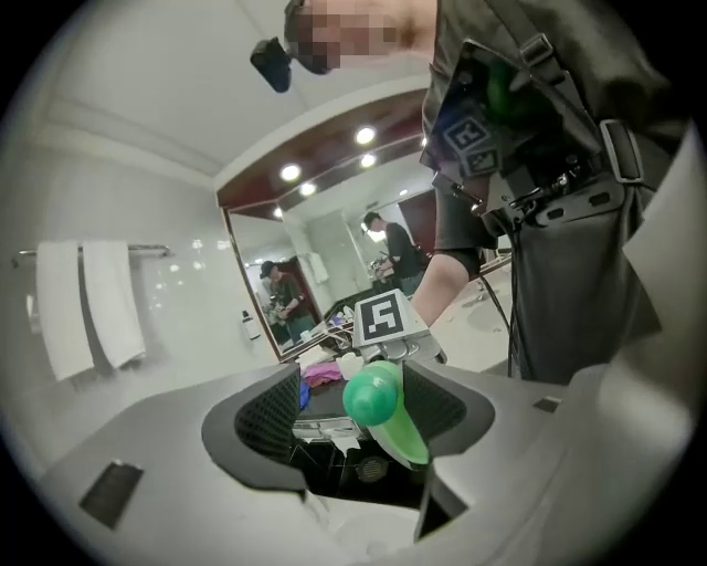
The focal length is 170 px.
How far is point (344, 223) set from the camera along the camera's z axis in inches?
94.09

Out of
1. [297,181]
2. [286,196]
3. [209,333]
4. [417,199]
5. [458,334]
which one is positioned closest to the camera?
[209,333]

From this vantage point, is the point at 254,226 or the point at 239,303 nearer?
the point at 239,303

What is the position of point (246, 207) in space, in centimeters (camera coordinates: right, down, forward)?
(-72.9, -51.0, 103.4)

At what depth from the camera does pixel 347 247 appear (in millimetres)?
2431

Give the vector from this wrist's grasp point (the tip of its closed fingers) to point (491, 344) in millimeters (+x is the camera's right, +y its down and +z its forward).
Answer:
(568, 214, 428)

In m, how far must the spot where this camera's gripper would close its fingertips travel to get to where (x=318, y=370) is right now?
0.80

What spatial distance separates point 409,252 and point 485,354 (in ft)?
5.62

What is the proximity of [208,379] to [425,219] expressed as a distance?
2.67 meters

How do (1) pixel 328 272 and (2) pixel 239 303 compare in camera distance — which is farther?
(1) pixel 328 272

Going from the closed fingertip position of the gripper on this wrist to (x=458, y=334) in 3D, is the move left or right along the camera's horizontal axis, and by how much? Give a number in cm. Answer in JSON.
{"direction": "right", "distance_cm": 52.2}

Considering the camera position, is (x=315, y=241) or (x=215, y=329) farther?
(x=315, y=241)

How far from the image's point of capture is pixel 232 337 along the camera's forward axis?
28.42 inches

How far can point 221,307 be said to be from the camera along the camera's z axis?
0.72 m

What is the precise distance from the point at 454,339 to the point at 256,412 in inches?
33.55

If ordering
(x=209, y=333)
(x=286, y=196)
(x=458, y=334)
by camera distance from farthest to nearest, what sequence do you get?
1. (x=286, y=196)
2. (x=458, y=334)
3. (x=209, y=333)

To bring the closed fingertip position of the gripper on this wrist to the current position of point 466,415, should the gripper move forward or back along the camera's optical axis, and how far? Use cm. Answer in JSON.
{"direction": "back", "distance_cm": 6.3}

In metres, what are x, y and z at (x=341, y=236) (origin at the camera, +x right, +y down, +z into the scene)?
(-0.111, -0.631, 2.418)

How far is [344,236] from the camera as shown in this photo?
241.5cm

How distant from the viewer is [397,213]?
2265 millimetres

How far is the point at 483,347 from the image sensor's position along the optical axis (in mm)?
545

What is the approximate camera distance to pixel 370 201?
2.23 meters

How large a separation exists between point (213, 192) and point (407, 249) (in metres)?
2.06

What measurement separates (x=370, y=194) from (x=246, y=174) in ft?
5.51

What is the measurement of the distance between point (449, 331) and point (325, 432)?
2.463 ft

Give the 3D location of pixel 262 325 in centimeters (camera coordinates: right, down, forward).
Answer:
(-53.4, 28.8, 94.4)

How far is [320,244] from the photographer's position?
244.1 centimetres
